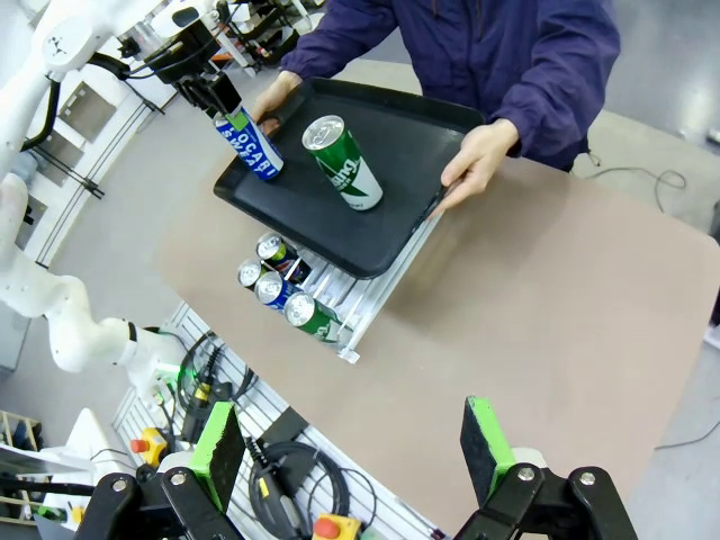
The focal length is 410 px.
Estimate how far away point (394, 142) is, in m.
0.580
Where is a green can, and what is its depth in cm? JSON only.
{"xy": [329, 140], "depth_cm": 44.0}
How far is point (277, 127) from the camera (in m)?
0.701
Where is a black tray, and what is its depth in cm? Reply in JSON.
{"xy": [408, 135], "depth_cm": 57.2}
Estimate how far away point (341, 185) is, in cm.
50.3
